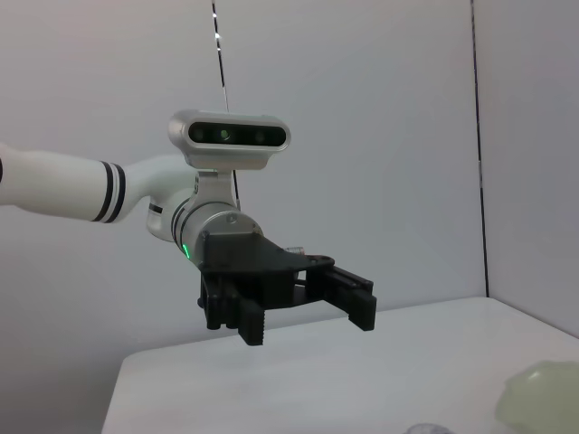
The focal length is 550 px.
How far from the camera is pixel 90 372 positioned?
84.2cm

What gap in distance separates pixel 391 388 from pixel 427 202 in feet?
1.171

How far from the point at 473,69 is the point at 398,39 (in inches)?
5.14

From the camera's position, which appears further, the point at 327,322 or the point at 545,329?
the point at 327,322

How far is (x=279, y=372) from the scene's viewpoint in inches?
27.64

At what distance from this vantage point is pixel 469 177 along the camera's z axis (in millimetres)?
894

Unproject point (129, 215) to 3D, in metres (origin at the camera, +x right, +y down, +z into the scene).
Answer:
(-0.248, -0.004, 0.819)

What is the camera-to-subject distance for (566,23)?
0.654 m

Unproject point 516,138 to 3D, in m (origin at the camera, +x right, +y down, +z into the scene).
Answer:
(0.314, -0.114, 0.788)

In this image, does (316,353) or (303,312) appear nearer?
(316,353)

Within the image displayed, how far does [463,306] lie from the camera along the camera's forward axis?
2.908 feet

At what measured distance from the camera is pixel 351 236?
0.881 m

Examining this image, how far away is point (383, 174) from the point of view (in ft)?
2.862

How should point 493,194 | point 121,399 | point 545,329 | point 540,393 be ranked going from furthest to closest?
point 493,194, point 545,329, point 121,399, point 540,393

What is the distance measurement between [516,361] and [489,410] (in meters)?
0.129

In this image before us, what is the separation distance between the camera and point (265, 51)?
2.672 ft

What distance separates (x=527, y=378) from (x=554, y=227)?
0.932 ft

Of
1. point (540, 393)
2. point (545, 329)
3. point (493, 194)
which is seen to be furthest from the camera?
point (493, 194)

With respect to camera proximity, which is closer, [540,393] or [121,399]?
[540,393]

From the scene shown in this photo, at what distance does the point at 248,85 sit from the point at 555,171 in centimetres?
44.0

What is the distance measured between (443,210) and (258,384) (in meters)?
0.423

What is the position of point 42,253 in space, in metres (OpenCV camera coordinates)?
(-0.370, 0.051, 0.806)

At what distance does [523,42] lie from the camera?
0.740 m
